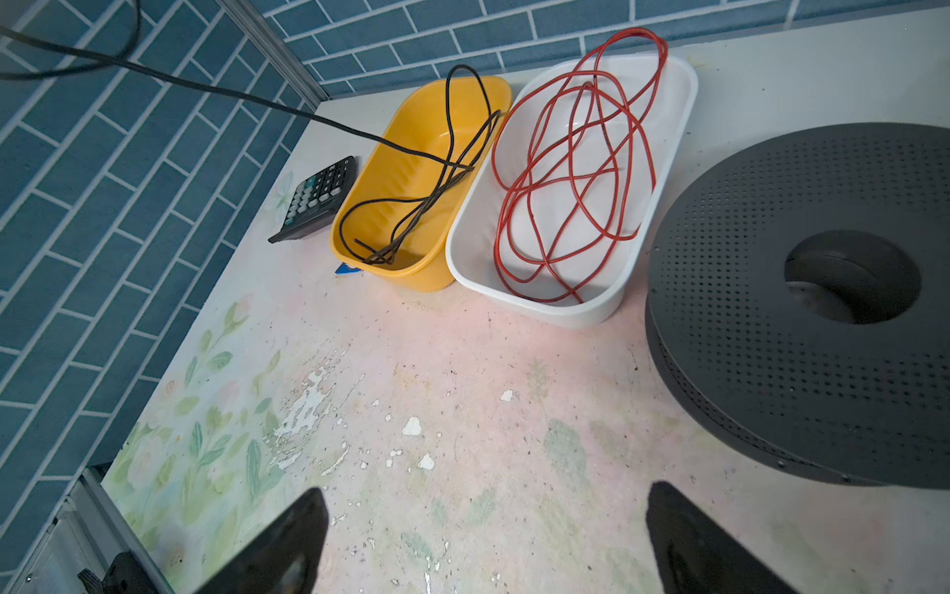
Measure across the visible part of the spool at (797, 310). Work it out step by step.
Physical size ~ 20.8 cm
Edges: (797, 131), (797, 475)
Size in pixels = 475 - 131 = 344 px
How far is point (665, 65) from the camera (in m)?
0.289
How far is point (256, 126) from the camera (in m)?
0.640
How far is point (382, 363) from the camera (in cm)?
37.0
